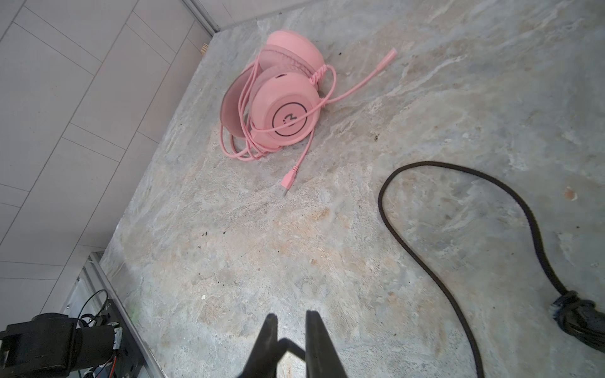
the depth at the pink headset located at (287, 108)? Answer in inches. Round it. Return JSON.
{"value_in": 11}

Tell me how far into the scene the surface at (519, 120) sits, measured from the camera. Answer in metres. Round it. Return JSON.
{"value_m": 0.21}

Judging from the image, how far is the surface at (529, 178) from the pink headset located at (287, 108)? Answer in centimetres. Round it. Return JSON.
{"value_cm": 26}

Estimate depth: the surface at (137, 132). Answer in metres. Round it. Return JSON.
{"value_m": 0.62}

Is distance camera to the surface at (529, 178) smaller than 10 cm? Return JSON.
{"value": false}

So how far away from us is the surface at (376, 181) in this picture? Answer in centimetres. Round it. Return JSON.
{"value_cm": 26}

